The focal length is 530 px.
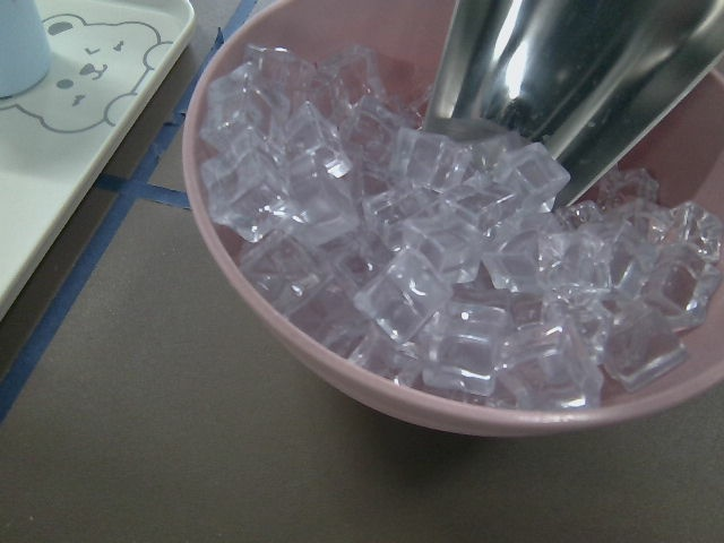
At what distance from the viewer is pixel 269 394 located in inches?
8.73

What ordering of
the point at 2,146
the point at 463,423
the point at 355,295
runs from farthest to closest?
the point at 2,146 > the point at 355,295 > the point at 463,423

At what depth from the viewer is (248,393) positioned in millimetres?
222

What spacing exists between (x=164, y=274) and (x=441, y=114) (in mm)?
148

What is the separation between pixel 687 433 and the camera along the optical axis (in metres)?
0.223

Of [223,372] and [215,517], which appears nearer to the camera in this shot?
[215,517]

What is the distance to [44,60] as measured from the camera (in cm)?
30.9

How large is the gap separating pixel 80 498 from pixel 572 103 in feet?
0.809

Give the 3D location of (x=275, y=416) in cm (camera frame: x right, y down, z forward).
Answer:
(-3.6, 5.9, 21.7)

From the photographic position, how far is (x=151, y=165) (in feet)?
0.926

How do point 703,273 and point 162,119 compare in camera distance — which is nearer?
point 703,273

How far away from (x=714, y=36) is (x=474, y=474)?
18.5cm

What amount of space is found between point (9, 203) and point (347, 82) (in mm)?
181

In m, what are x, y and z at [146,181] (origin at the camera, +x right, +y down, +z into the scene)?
(-0.114, -0.049, 0.277)

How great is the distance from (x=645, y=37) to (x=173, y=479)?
244 mm

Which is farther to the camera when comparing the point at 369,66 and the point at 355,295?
the point at 369,66

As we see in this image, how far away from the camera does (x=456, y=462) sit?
0.212 m

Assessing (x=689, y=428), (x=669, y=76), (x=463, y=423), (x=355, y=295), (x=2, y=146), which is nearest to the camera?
(x=463, y=423)

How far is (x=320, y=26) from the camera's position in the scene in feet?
0.747

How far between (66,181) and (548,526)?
0.277m

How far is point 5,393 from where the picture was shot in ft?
0.709

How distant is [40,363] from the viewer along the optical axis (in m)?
0.223

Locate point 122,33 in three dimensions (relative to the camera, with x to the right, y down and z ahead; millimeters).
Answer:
(-154, -155, 337)
